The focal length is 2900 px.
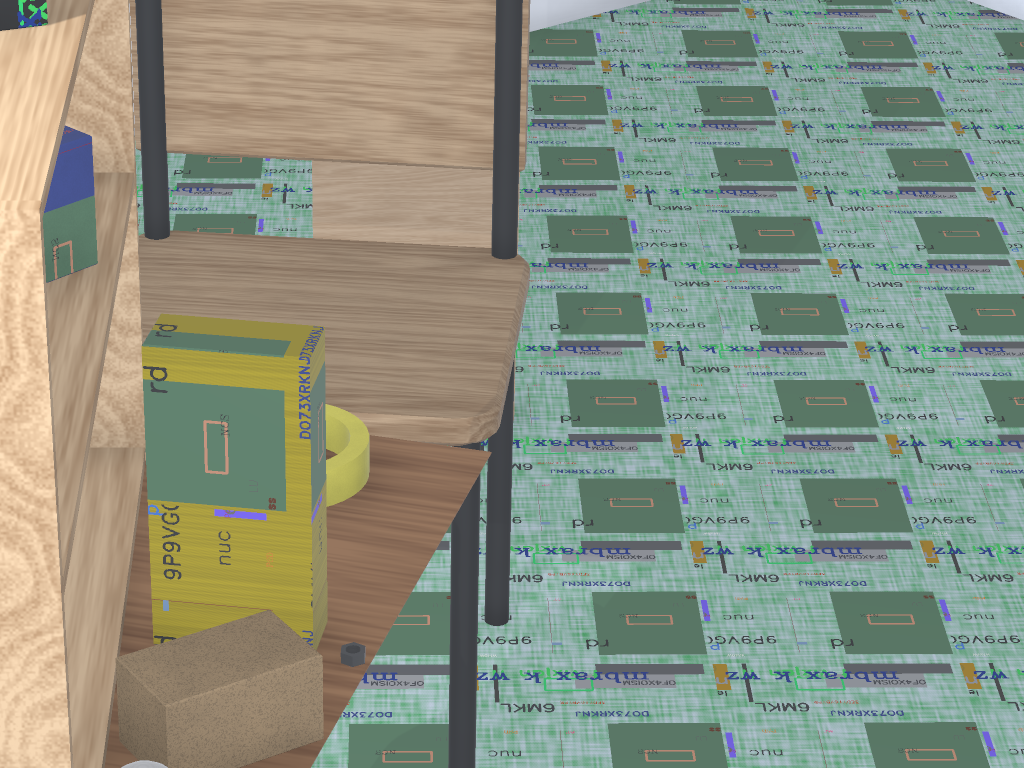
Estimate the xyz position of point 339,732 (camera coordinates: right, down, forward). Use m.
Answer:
(-0.186, 0.375, 3.128)

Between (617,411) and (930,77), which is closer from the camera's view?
(617,411)

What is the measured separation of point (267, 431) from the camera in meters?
1.500

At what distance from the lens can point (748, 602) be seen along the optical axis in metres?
3.391

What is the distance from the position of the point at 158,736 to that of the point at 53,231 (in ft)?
0.908

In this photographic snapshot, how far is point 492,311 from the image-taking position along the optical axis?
9.868ft

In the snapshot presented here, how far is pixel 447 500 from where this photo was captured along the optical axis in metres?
1.719

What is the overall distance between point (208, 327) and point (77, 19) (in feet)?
0.663

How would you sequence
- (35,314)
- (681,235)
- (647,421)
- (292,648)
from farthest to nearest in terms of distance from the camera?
(681,235) → (647,421) → (292,648) → (35,314)

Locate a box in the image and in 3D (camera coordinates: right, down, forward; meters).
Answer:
[221,695], at (-0.144, 0.154, 1.438)

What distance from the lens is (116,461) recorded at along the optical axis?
1736mm

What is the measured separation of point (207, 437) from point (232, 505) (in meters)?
0.041

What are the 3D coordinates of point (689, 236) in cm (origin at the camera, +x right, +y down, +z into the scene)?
(26.6, -22.1, 434.6)

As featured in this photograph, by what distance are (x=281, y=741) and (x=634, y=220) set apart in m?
2.971

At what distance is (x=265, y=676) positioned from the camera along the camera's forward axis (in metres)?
1.450

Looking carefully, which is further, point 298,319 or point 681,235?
point 681,235

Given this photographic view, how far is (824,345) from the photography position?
401.7 cm

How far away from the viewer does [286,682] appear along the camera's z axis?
4.788ft
